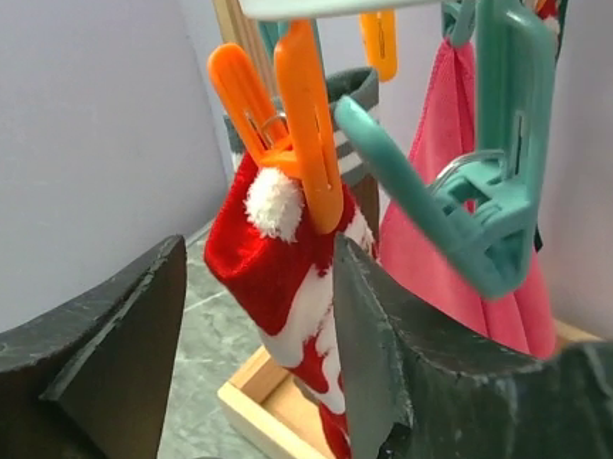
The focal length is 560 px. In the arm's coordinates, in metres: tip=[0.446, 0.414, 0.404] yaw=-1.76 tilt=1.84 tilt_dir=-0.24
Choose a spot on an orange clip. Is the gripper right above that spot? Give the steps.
Orange clip: at (376, 24)
Spot straight below the gripper: (256, 250)
Error right in the picture ≈ 0.054 m
Error up in the picture ≈ 0.168 m
Picture right, in the arm's axes = (cos(yaw), sin(yaw)) = (cos(-1.76), sin(-1.76)) = (-0.188, -0.982)
Picture up, in the arm's axes = (-sin(yaw), cos(yaw)) = (0.982, -0.188)
Move = error right × picture right + error up × picture up = 0.054 × (-0.188, -0.982) + 0.168 × (0.982, -0.188) = (0.155, -0.085) m
New position = tip + move = (0.446, 0.414) + (0.155, -0.085) = (0.601, 0.329) m
Length of the move = √(0.155² + (-0.085)²) = 0.177 m
Lined up (within 0.02 m)? 0.177 ≥ 0.02, so no
